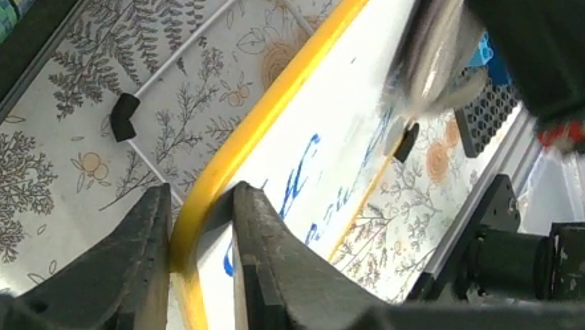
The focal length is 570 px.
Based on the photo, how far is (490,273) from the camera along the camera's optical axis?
564mm

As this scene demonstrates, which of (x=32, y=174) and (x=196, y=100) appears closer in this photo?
(x=32, y=174)

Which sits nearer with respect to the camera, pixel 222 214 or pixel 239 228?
pixel 239 228

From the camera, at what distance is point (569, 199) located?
814 mm

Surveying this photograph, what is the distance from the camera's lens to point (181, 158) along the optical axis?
1.056 ft

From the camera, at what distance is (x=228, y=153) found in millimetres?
135

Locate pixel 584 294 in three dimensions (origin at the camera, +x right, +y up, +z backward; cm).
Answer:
(23.2, -10.3, -49.9)

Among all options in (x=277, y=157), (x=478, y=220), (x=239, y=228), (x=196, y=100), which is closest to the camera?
(x=239, y=228)

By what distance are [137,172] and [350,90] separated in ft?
0.48

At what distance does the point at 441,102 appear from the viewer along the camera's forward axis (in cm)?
29.3

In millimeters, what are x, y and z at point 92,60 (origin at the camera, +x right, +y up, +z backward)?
(-102, 53, -276)

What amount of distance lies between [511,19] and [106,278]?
24.7 cm

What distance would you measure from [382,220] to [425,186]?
0.240 feet

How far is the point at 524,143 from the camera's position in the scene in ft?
2.29

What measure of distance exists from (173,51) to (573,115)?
200 mm

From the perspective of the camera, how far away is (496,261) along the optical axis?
561 mm

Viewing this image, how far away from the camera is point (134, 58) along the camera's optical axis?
29.6 cm

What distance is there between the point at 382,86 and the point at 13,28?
0.15 meters

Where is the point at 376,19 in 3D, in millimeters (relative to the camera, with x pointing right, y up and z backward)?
(27, 48, -191)

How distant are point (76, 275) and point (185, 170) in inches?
9.44

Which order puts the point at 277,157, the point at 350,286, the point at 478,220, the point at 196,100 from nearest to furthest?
the point at 350,286, the point at 277,157, the point at 196,100, the point at 478,220

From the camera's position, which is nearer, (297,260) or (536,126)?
(297,260)

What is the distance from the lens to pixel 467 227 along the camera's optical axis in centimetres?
58.5
